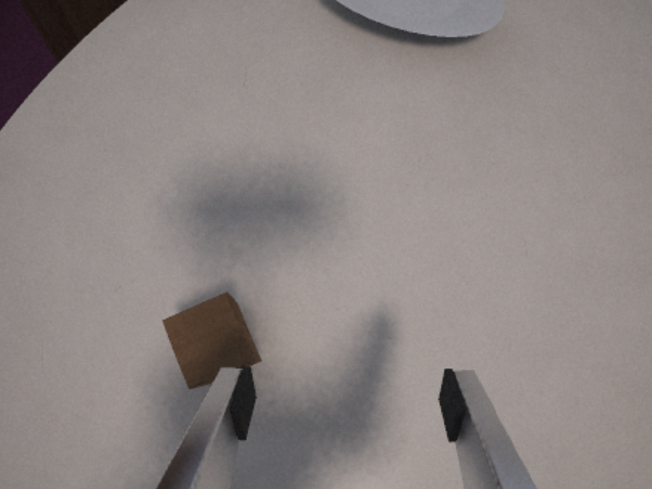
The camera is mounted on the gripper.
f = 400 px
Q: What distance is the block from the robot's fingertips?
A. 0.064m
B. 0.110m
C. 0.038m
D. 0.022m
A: A
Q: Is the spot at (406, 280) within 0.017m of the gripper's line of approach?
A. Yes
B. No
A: B
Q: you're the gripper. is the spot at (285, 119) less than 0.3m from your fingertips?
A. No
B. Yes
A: B
